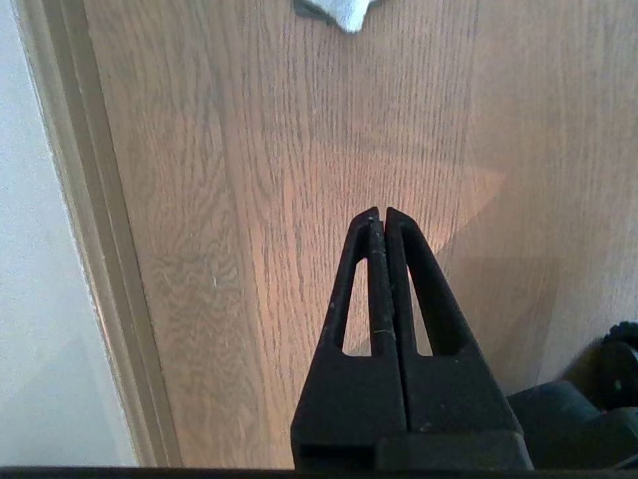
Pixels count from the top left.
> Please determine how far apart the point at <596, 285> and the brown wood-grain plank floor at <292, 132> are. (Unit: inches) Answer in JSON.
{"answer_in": 15.5}
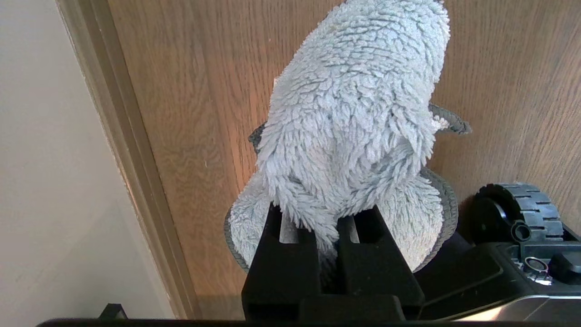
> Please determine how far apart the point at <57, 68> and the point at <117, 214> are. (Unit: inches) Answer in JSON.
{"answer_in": 8.2}
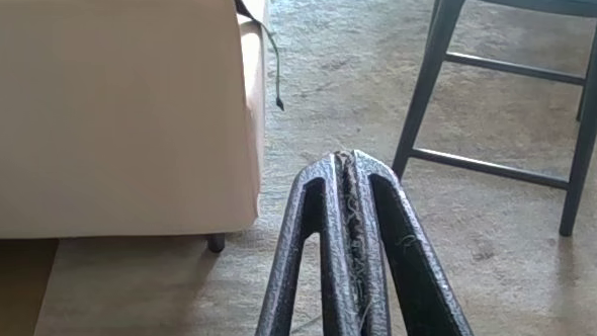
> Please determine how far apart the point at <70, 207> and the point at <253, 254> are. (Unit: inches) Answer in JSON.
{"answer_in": 14.8}
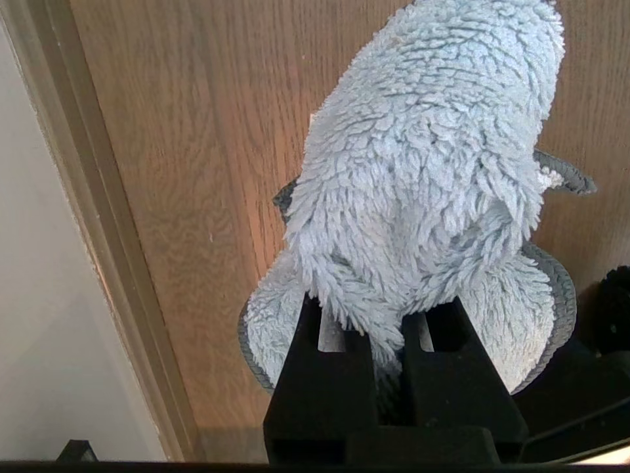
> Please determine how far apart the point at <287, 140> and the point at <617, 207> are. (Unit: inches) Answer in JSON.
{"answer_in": 14.9}
